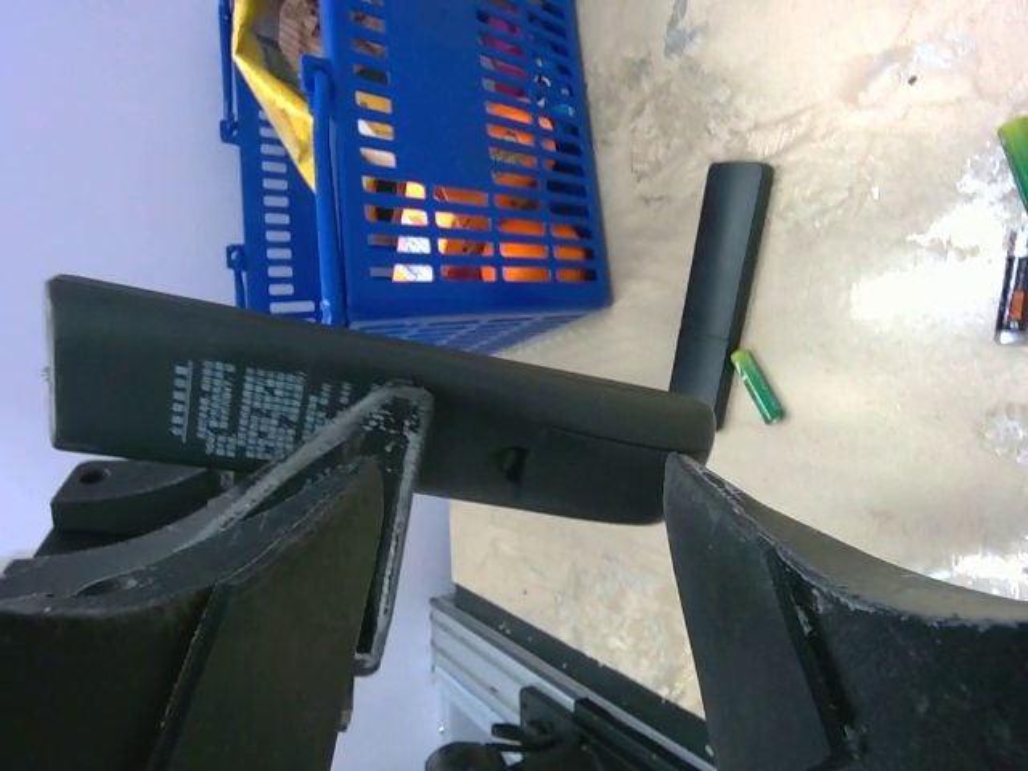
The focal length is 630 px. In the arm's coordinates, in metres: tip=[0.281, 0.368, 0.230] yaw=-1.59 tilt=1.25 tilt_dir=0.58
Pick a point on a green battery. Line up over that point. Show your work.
Green battery: at (744, 362)
Spot straight below the gripper: (970, 443)
Gap right in the image ≈ -0.103 m
Gap up in the image ≈ 0.039 m
Image right, in the arm's axes = (cos(yaw), sin(yaw)) = (cos(-1.59), sin(-1.59)) = (-0.019, -1.000)
Image up, in the arm's axes = (-sin(yaw), cos(yaw)) = (1.000, -0.019)
Move = gap right × image right + gap up × image up = -0.103 × (-0.019, -1.000) + 0.039 × (1.000, -0.019) = (0.041, 0.102) m
Goal = tip + move = (0.281, 0.368) + (0.041, 0.102) = (0.322, 0.470) m
Distance to move = √(0.041² + 0.102²) = 0.110 m
Already lined up (within 0.02 m)? 0.110 ≥ 0.02, so no
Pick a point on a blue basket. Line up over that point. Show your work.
Blue basket: at (484, 121)
Spot straight below the gripper: (970, 443)
Gap right in the image ≈ -0.216 m
Gap up in the image ≈ 0.192 m
Image right, in the arm's axes = (cos(yaw), sin(yaw)) = (cos(-1.59), sin(-1.59)) = (-0.019, -1.000)
Image up, in the arm's axes = (-sin(yaw), cos(yaw)) = (1.000, -0.019)
Move = gap right × image right + gap up × image up = -0.216 × (-0.019, -1.000) + 0.192 × (1.000, -0.019) = (0.196, 0.212) m
Goal = tip + move = (0.281, 0.368) + (0.196, 0.212) = (0.477, 0.580) m
Distance to move = √(0.196² + 0.212²) = 0.289 m
Already lined up (within 0.02 m)? 0.289 ≥ 0.02, so no
